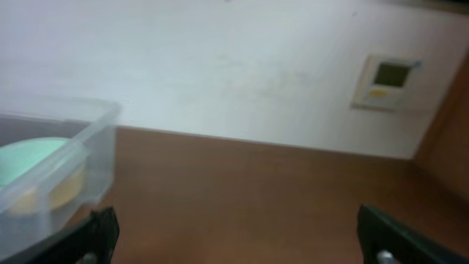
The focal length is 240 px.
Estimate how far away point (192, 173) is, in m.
0.472
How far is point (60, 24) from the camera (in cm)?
52.6
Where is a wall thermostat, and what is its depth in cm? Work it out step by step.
Pixel: (388, 74)
Edges: (378, 108), (395, 58)
Size in the image = √((395 − 378)² + (108 − 58)²) = 53 px
True size ≈ 12.2 cm
Depth = focal length × true size ÷ size in the image = 240 × 12.2 ÷ 53 = 55.2 cm
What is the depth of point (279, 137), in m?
0.639
